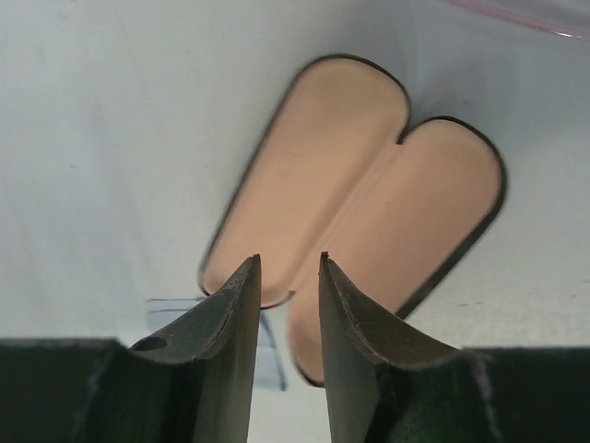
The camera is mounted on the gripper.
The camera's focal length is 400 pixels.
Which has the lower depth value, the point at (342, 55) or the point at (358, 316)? the point at (358, 316)
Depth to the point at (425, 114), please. 193 mm
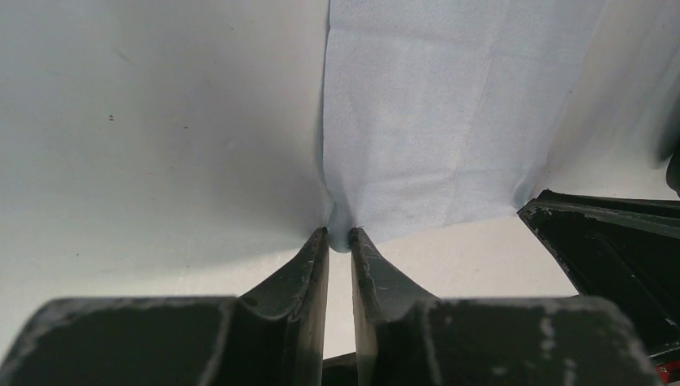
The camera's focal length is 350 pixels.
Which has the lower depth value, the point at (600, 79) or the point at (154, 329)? the point at (154, 329)
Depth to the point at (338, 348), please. 196 mm
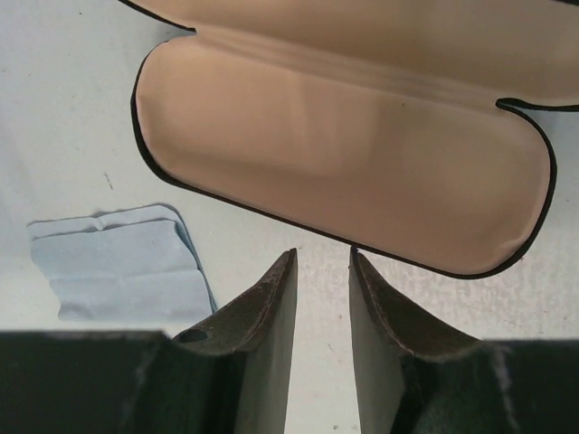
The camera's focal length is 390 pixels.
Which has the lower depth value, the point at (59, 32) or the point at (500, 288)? the point at (500, 288)
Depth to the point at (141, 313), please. 257 mm
